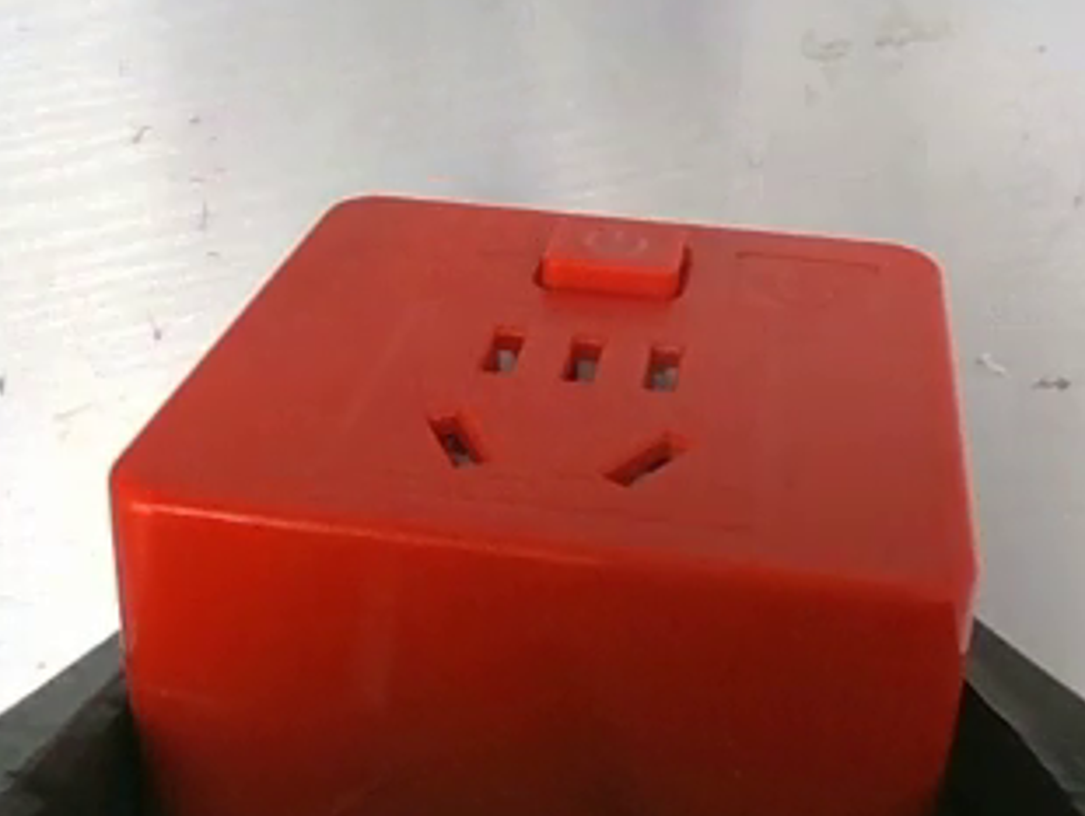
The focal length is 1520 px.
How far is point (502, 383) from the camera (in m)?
0.116
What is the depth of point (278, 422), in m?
0.111
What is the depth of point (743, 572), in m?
0.096
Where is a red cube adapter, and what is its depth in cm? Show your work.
Location: (551, 565)
Edges: (123, 621), (953, 725)
Span in the image = √((953 - 123)² + (725 - 621)²) = 836 px
Actual span ≈ 5.8 cm
Distance = focal length × actual span / span in the image = 1520 × 5.8 / 836 = 10.5 cm
